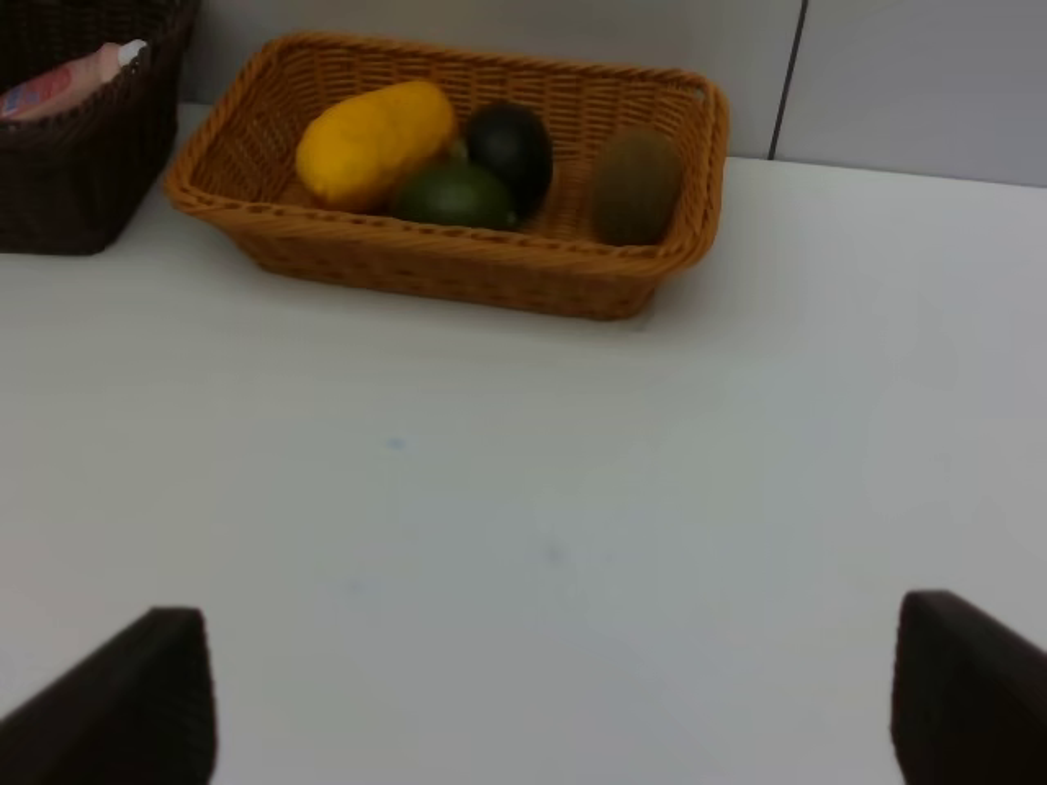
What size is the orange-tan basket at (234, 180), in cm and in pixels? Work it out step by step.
Actual size ≈ 29.8 cm
Edges: (185, 147), (720, 203)
Apparent size = √((720 − 185)² + (203 − 147)²) = 538 px
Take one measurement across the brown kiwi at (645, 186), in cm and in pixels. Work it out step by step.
Actual size ≈ 5.0 cm
Edges: (593, 186), (679, 186)
Apparent size = 679 − 593 = 86 px
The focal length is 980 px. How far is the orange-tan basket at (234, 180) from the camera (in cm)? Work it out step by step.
Depth = focal length × actual size / apparent size = 980 × 29.8 / 538 = 54.3 cm
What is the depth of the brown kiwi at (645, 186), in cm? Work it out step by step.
Depth = focal length × actual size / apparent size = 980 × 5.0 / 86 = 57.0 cm
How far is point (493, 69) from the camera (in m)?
0.640
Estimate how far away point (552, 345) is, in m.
0.540
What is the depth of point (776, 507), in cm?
46.5
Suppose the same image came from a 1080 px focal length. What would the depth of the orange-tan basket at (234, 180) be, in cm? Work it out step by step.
Depth = focal length × actual size / apparent size = 1080 × 29.8 / 538 = 59.8 cm
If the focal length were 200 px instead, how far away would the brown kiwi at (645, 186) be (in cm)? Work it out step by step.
Depth = focal length × actual size / apparent size = 200 × 5.0 / 86 = 11.6 cm
